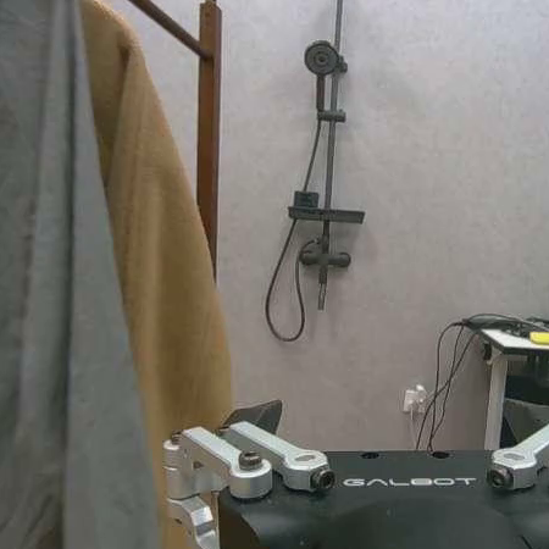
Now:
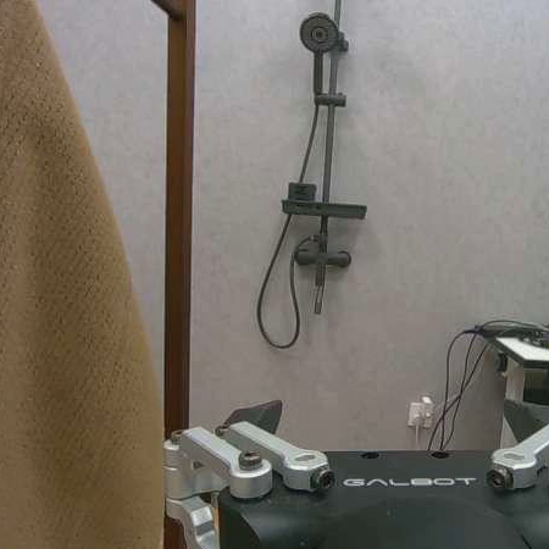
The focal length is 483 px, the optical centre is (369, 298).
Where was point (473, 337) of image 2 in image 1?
[461, 329]
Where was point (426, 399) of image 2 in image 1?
[419, 387]
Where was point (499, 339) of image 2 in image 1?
[484, 331]
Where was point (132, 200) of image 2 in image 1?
hidden
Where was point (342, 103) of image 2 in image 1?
[342, 118]
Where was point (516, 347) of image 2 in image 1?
[499, 337]
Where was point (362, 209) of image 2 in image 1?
[361, 214]
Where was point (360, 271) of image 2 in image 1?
[359, 270]
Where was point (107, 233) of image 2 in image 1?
[197, 242]
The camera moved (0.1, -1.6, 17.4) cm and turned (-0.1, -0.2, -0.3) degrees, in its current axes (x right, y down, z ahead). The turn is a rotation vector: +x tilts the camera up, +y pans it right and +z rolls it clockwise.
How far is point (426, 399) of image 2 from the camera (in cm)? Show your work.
Same point in image 1: (419, 387)
Lens distortion: small
Without the rotation = (419, 387) rotated by (0.1, 0.2, 0.3) degrees = (420, 386)
Parallax in y = 386 - 399 = -13 px
Pixels from centre = 386 - 298 = 88 px
Depth = (focal length * move down - pixels from centre * move ahead) / parallax = (483 * (-1.6) - 88 * 17.4) / (-13) = (-772.8 - 1531.2) / (-13) = -2304 / (-13) = 177.2 cm
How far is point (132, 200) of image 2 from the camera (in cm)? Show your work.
Same point in image 1: hidden, so can't triangulate
Depth by eye: about 165.3 cm
